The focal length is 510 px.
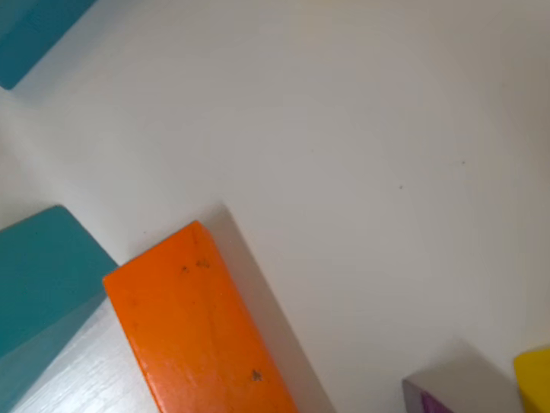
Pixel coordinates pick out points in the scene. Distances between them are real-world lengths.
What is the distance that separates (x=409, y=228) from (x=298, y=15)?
2.55 inches

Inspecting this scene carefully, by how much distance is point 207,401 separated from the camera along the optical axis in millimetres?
120

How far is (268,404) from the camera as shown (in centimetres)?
12.0

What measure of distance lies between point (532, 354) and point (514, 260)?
0.022 metres

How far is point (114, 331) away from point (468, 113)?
0.110 metres

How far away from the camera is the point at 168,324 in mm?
125

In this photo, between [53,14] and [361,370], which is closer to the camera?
[361,370]

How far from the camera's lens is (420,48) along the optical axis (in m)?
0.149

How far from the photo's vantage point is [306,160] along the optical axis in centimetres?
14.3

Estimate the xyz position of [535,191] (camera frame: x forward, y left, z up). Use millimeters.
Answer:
(138, -67, 3)

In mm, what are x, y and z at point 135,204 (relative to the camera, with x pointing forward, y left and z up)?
(144, 40, 0)

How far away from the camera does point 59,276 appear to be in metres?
0.127

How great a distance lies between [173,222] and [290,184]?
0.112ft

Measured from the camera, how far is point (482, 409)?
127mm

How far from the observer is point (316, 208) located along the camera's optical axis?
5.53 inches

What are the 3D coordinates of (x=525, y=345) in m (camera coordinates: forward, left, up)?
(0.129, -0.062, -0.033)

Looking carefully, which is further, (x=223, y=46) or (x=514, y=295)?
(x=223, y=46)

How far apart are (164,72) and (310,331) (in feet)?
0.266

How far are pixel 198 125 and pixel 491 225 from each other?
3.26 inches

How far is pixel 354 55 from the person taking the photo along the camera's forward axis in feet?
0.490

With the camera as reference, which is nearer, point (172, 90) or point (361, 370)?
point (361, 370)
